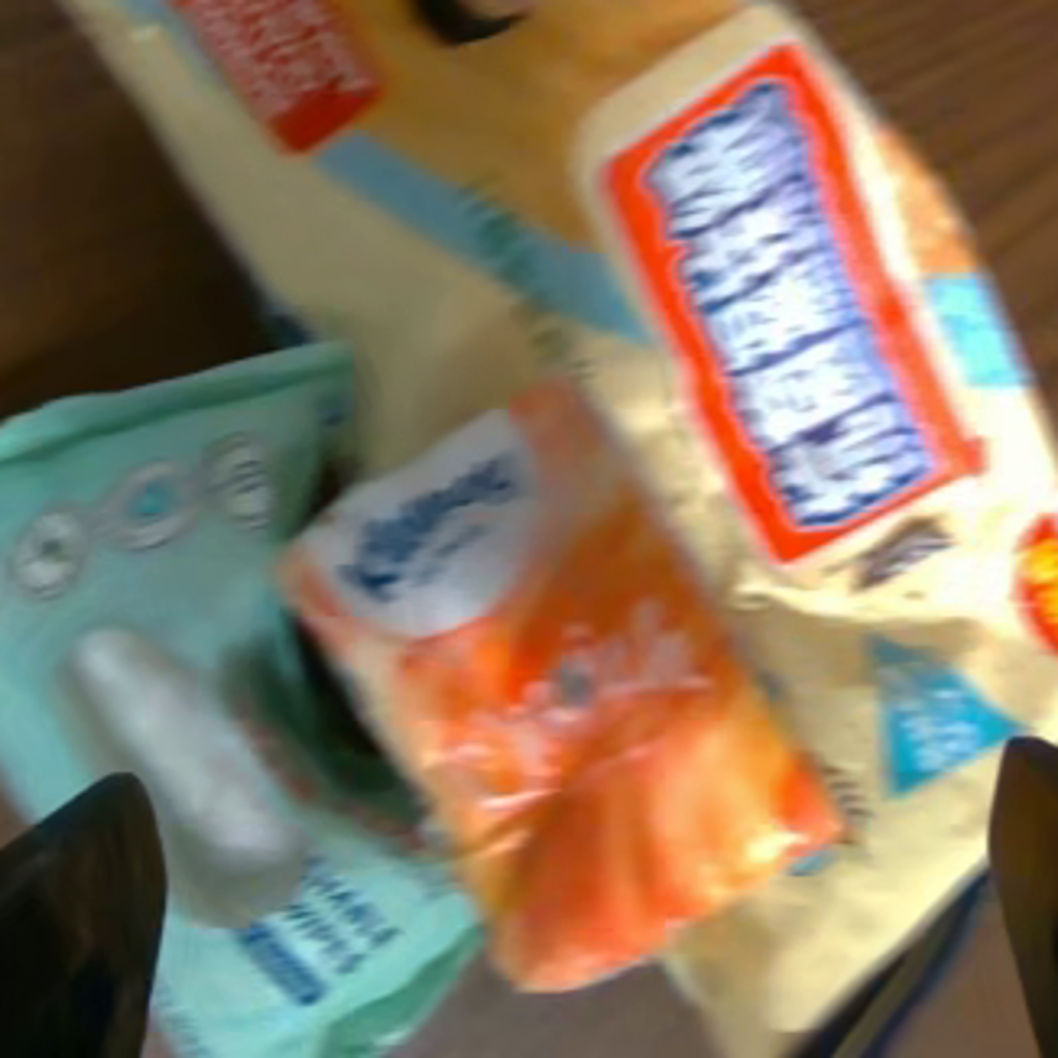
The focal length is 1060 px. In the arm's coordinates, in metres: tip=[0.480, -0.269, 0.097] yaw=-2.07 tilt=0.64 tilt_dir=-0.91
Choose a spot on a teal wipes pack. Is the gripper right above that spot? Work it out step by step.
Teal wipes pack: pixel (60, 550)
Going straight down, the gripper lands at: (450, 784)
Offset right in the picture ≈ -0.053 m
Offset up in the picture ≈ 0.030 m
Picture right, in the arm's axes = (cos(yaw), sin(yaw)) = (cos(-2.07), sin(-2.07)) = (-0.479, -0.878)
Picture up, in the arm's axes = (-sin(yaw), cos(yaw)) = (0.878, -0.479)
Move = offset right × picture right + offset up × picture up = -0.053 × (-0.479, -0.878) + 0.030 × (0.878, -0.479) = (0.052, 0.032) m
New position = tip + move = (0.480, -0.269) + (0.052, 0.032) = (0.532, -0.237) m
Length of the move = √(0.052² + 0.032²) = 0.061 m
Lined up (within 0.02 m)? 0.061 ≥ 0.02, so no
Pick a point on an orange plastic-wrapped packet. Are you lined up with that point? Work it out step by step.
Orange plastic-wrapped packet: pixel (501, 598)
Going straight down, the gripper lands at: (450, 784)
Offset right in the picture ≈ 0.004 m
Offset up in the picture ≈ 0.024 m
Picture right, in the arm's axes = (cos(yaw), sin(yaw)) = (cos(-2.07), sin(-2.07)) = (-0.479, -0.878)
Picture up, in the arm's axes = (-sin(yaw), cos(yaw)) = (0.878, -0.479)
Move = offset right × picture right + offset up × picture up = 0.004 × (-0.479, -0.878) + 0.024 × (0.878, -0.479) = (0.019, -0.015) m
New position = tip + move = (0.480, -0.269) + (0.019, -0.015) = (0.499, -0.284) m
Length of the move = √(0.019² + (-0.015)²) = 0.024 m
Lined up (within 0.02 m)? 0.024 ≥ 0.02, so no
